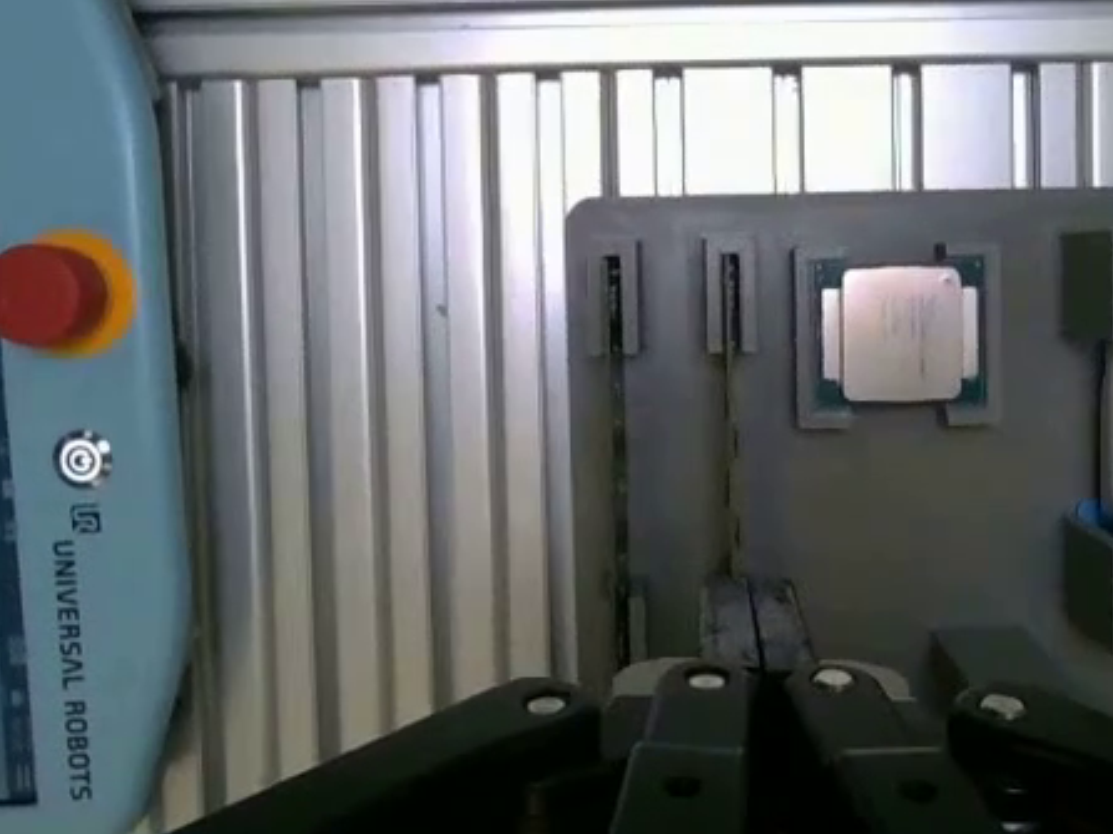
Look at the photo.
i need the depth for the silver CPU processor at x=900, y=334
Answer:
The depth is 30.6 cm.
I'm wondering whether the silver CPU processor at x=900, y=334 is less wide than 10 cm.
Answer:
Yes
